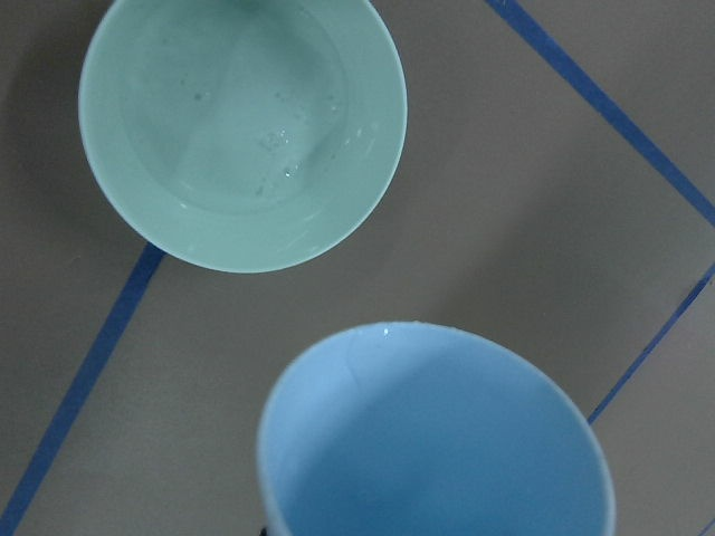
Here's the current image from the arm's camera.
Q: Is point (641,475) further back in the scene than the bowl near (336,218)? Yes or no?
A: yes
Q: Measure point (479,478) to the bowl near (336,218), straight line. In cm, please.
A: Around 12.6 cm.
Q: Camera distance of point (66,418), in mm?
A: The camera is 263 mm from point (66,418).
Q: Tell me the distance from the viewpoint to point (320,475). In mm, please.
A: Depth: 148 mm.
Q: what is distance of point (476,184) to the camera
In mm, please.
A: It's roughly 292 mm from the lens.
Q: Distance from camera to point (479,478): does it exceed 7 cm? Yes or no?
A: yes
